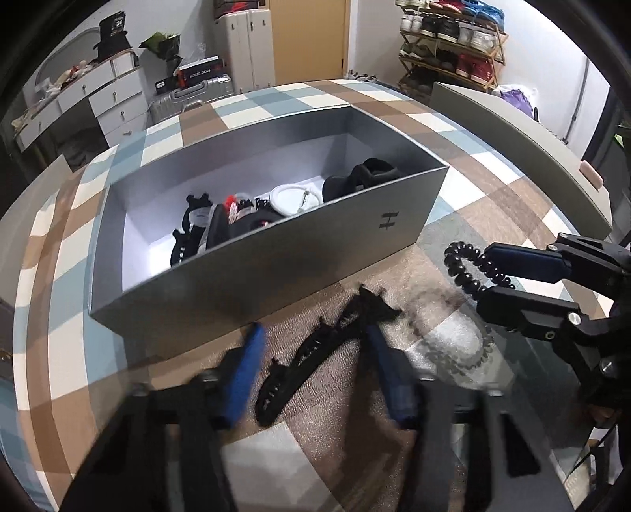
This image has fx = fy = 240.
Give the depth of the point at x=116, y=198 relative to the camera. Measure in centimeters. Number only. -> 11.1
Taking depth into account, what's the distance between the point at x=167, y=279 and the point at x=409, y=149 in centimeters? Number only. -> 14.2
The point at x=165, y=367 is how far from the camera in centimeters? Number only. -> 11.1
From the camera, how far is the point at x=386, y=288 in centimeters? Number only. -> 14.1
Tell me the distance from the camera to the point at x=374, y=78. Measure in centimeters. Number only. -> 145.5
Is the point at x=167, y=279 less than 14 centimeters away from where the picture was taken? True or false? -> true
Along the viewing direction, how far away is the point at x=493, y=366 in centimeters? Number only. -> 11.1
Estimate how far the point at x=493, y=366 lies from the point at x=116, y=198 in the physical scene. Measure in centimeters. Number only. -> 25.9
